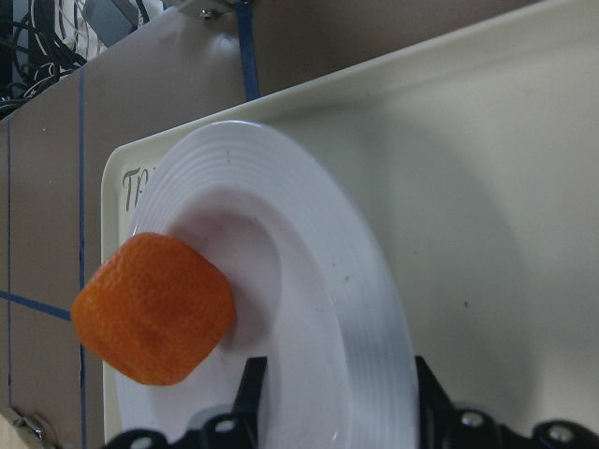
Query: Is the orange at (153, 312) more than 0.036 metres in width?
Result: Yes
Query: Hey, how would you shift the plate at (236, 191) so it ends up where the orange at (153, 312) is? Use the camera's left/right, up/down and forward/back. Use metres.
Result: 0.038 left / 0.051 down / 0.017 forward
